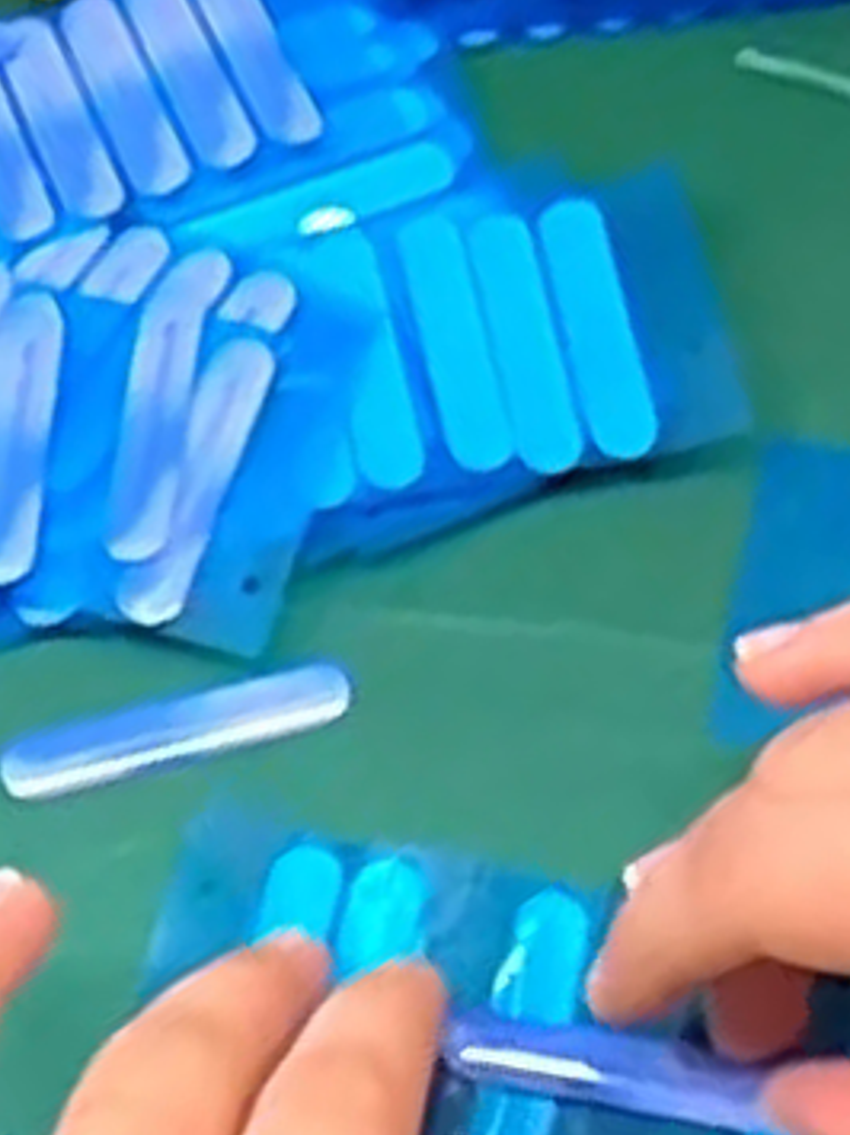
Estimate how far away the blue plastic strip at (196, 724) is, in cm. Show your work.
Opposite edges: (0, 777), (352, 687)
Actual span ≈ 5.3 cm
Span in the image = sqrt((352 - 0)^2 + (777 - 687)^2) = 363 px
Focal length ≈ 2220 px
Distance = focal length * actual span / span in the image = 2220 * 5.3 / 363 = 32.4 cm
